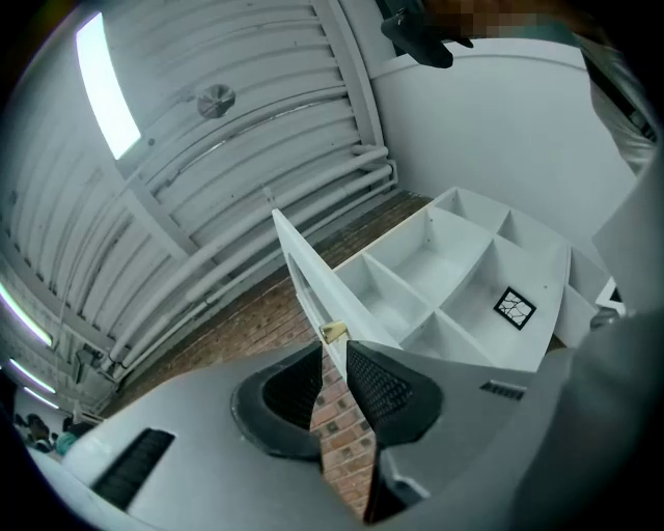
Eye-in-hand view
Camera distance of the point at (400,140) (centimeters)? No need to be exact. ~106 cm.
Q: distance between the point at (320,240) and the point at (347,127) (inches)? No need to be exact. ~43 in.
